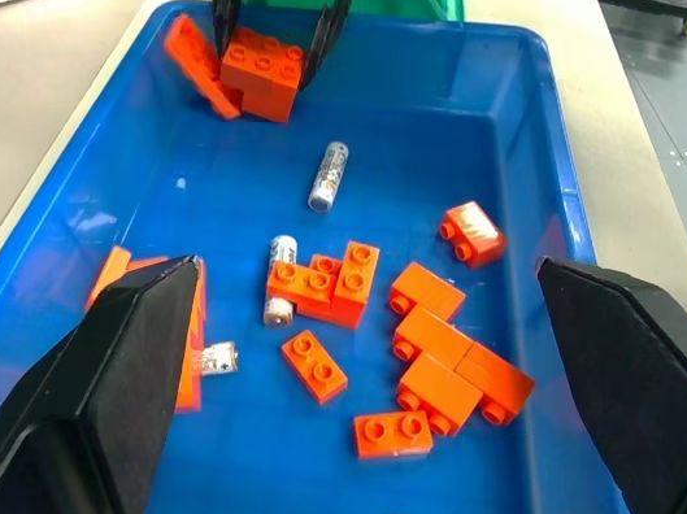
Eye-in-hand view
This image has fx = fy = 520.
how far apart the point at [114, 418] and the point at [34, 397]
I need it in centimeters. 1.0 cm
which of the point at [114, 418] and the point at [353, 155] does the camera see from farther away the point at [353, 155]
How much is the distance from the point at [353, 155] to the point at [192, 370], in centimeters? 16.0 cm
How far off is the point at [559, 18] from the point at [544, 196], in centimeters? 26.9 cm
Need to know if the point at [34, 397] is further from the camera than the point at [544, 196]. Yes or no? no
